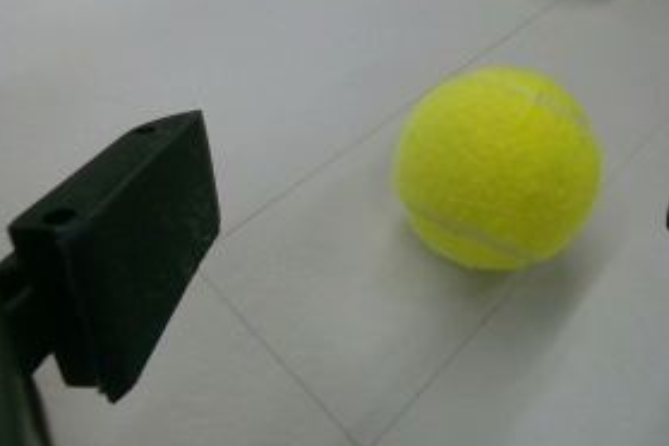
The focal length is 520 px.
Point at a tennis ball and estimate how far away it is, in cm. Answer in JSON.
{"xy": [497, 152], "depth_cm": 14.5}
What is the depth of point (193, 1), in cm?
30.1
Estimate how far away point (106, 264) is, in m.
0.066
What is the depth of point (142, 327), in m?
0.074
